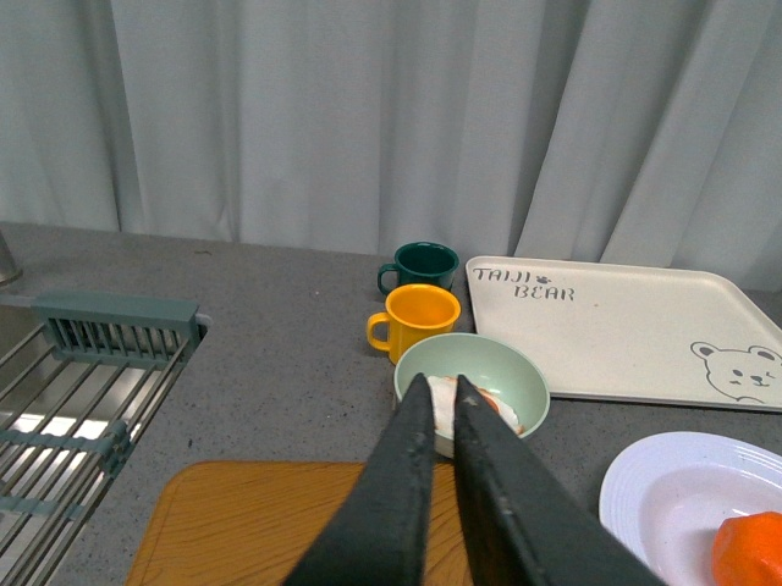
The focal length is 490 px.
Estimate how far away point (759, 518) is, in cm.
32.7
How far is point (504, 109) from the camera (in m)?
0.583
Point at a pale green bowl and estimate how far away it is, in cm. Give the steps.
Location: (495, 366)
Opposite edges: (401, 358), (549, 400)
Span in the image = √((549 − 401)² + (400 − 358)²) = 154 px
True span ≈ 13.3 cm
Depth = focal length × true span ÷ span in the image = 490 × 13.3 ÷ 154 = 42.3 cm
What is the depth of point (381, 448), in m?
0.076
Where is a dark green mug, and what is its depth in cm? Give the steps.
Location: (430, 263)
Opposite edges: (379, 270), (458, 264)
Span in the image = √((458 − 379)² + (270 − 264)²) = 79 px
True span ≈ 9.4 cm
Depth = focal length × true span ÷ span in the image = 490 × 9.4 ÷ 79 = 58.3 cm
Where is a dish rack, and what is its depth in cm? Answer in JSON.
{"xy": [86, 381], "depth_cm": 56.7}
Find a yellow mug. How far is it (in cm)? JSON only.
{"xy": [419, 311], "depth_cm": 52.3}
